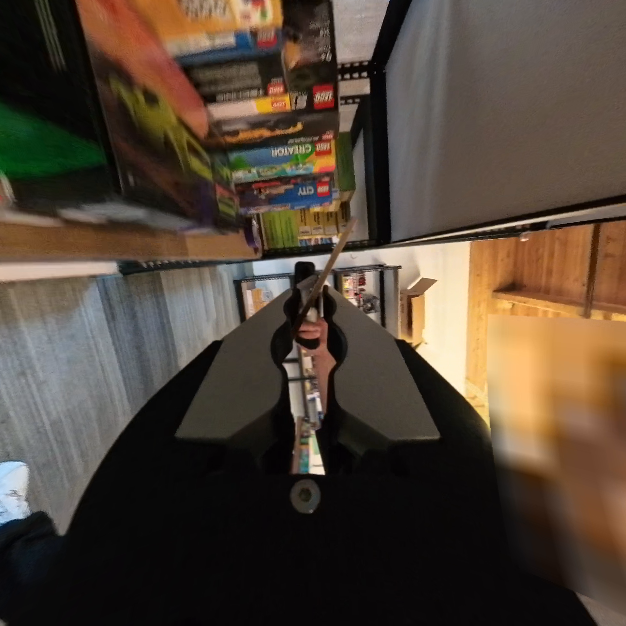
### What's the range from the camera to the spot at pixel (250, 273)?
342.9 cm

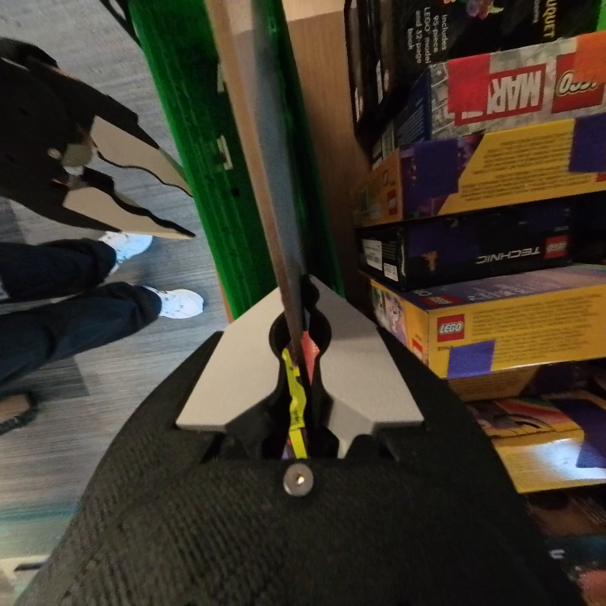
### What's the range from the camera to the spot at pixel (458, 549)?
4.2 cm

